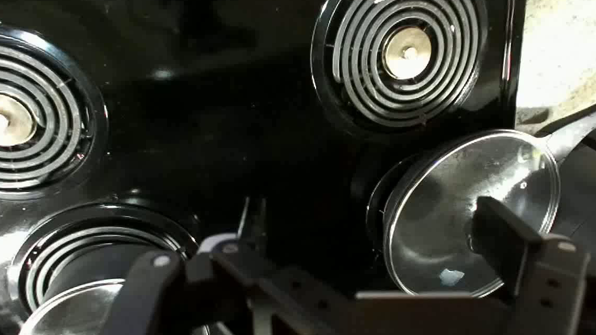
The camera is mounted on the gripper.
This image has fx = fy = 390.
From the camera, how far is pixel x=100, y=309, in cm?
About 39.9 centimeters.
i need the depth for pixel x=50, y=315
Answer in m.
About 0.390 meters.
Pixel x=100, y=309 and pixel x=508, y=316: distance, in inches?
About 16.4 inches.
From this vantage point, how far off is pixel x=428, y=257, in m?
About 0.572 meters.
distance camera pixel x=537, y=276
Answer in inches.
About 3.7 inches.
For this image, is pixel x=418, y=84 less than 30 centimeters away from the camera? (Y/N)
N.
